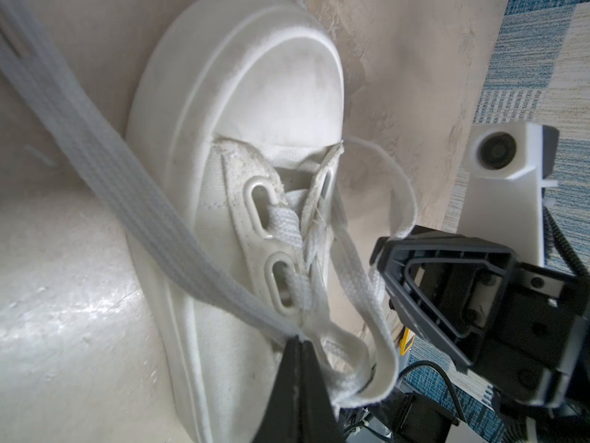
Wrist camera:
The surface at column 480, row 147 is at a depth of 16cm.
Judging by eye, the surface at column 544, row 229 is 15cm from the camera.
The z-distance from the camera to the surface at column 291, row 158 is 10cm.
